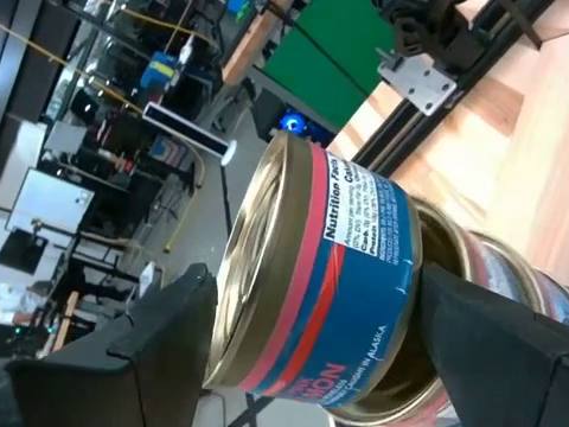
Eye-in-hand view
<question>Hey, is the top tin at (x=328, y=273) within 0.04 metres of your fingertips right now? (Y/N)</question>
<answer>Y.</answer>
